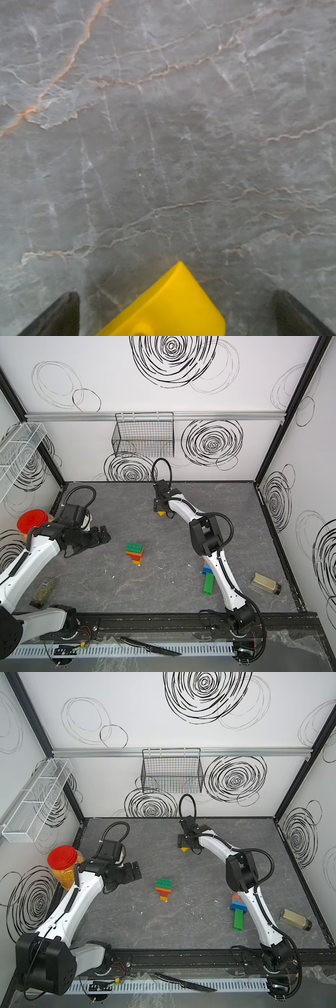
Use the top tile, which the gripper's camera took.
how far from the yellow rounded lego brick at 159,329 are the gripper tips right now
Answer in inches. approx. 0.6 in
